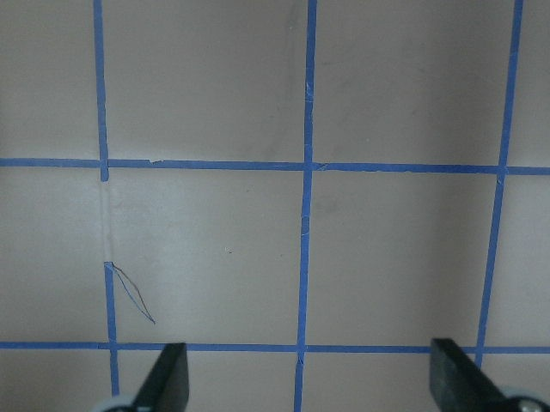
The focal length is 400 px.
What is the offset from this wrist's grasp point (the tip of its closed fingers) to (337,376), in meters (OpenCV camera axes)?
(0.070, 0.172, 0.379)

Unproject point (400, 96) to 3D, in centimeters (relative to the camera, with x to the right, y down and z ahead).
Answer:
(14.8, -13.1, 47.8)

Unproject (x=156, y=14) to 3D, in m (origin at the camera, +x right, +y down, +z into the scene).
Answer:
(-0.137, -0.220, 0.457)

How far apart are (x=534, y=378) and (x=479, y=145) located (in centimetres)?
33.4

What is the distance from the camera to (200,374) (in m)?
0.536

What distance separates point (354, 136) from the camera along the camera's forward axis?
48.5cm

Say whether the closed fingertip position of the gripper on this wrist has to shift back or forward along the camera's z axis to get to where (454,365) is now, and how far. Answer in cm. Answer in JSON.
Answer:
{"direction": "back", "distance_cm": 3.5}

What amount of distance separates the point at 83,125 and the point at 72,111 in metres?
0.021

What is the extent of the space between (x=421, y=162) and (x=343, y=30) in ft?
0.602

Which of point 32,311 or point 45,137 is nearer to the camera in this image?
point 45,137

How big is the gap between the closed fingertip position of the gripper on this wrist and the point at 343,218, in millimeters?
352

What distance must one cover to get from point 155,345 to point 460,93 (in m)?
0.499

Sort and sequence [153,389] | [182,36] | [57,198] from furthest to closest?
[57,198] > [182,36] > [153,389]

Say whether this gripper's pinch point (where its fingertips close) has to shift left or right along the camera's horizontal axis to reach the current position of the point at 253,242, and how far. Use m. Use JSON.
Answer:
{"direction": "left", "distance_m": 0.042}

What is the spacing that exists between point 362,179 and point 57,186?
375 mm

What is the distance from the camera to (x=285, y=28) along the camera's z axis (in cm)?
46.2

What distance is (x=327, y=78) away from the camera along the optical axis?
1.551ft

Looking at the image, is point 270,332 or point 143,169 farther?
point 270,332

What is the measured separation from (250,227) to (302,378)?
220 mm

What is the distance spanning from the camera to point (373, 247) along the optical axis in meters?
0.510

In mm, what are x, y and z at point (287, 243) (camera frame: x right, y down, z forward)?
(13, 47, 507)

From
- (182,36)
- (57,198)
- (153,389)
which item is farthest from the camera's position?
(57,198)

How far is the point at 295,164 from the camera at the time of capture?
49.0cm

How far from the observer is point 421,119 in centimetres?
48.3

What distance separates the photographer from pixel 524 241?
0.512 meters

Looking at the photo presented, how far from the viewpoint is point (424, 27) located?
465 millimetres

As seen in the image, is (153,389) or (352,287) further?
(352,287)
